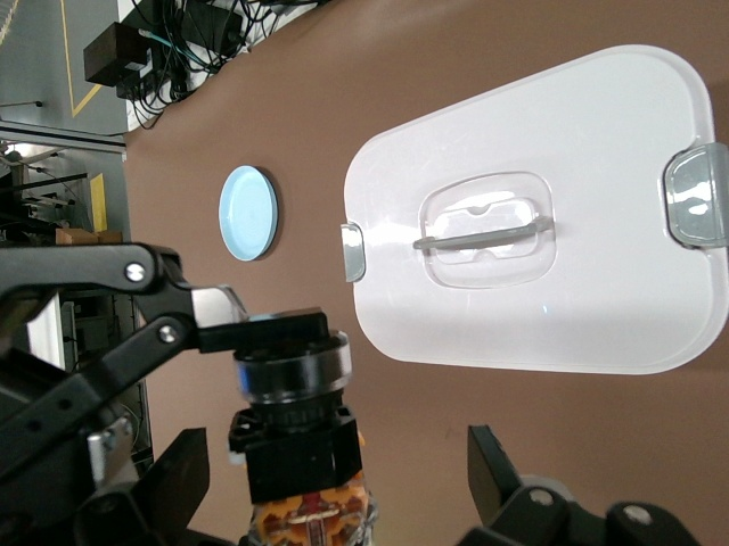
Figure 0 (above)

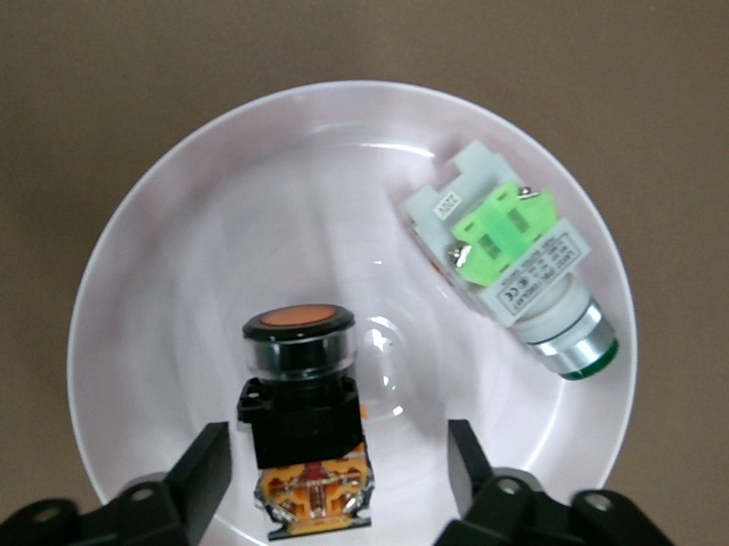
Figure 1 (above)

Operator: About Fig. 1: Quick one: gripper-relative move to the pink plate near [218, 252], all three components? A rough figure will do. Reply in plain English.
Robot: The arm brings its fingertips to the pink plate near [218, 252] by translating the gripper 4 centimetres to the left, 7 centimetres up and 1 centimetre back.
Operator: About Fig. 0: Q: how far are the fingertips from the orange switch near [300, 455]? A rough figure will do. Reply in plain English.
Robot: From the end effector fingertips to the orange switch near [300, 455] it is 6 centimetres.
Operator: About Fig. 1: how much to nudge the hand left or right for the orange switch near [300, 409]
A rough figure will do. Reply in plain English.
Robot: Compared with the fingertips, the orange switch near [300, 409] sits off to the side by 1 centimetre to the left.
